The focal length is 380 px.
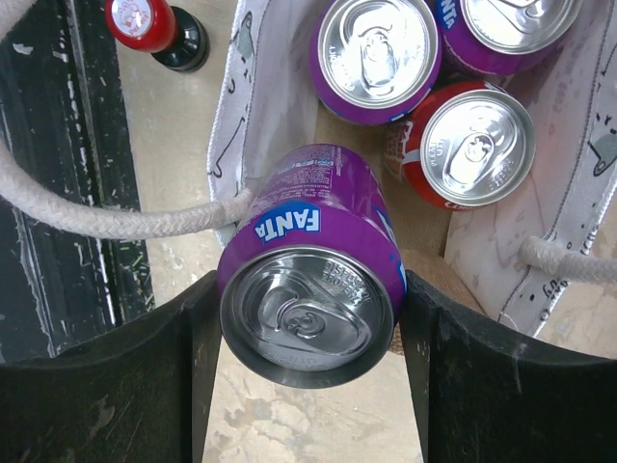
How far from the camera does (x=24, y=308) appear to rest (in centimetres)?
33.8

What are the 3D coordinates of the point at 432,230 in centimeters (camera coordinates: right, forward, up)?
(9.4, 30.3, 0.5)

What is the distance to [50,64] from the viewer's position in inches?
11.32

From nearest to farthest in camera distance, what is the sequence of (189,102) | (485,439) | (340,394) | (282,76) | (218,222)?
(485,439), (218,222), (282,76), (189,102), (340,394)

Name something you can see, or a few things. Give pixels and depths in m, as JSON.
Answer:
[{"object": "purple Fanta can", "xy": [308, 261], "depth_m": 0.111}, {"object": "cola can", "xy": [463, 145], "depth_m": 0.178}, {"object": "canvas bag", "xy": [569, 192], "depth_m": 0.169}]

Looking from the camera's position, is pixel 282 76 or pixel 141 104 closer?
pixel 282 76

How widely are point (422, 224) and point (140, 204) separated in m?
0.233

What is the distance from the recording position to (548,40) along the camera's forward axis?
0.165m

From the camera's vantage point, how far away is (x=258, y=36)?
15.1 cm

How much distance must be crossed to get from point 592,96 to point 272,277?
0.511 ft

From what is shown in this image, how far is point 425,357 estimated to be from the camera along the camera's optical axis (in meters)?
0.107

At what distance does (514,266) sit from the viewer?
0.189 m

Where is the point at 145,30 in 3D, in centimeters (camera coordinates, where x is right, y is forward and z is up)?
(-9.6, 21.2, 11.7)

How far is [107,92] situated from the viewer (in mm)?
310

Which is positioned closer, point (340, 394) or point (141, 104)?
point (141, 104)

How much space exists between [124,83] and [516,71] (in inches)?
10.70

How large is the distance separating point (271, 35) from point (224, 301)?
11.9cm

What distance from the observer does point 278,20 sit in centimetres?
16.8
